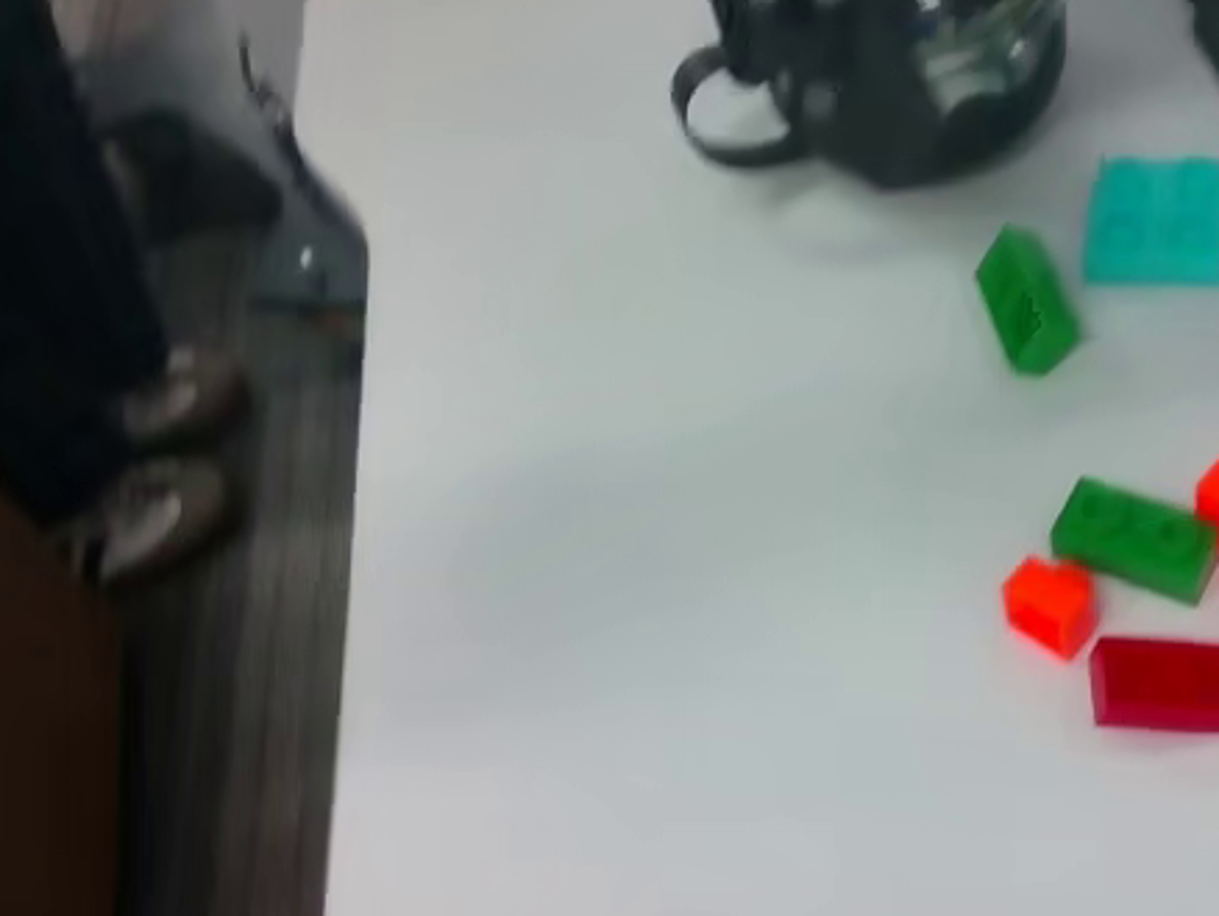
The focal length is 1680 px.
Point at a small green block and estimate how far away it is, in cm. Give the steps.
Location: (1111, 533)
Edges: (1061, 513), (1213, 566)
Span in pixels = sqrt((1213 - 1061)^2 + (566 - 513)^2) = 161 px
Physical span ≈ 3.2 cm
Depth = focal length * physical span / span in pixels = 1680 * 3.2 / 161 = 33.4 cm
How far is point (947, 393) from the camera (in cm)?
38.1
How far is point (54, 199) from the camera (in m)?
1.307
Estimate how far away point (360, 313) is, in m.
1.538
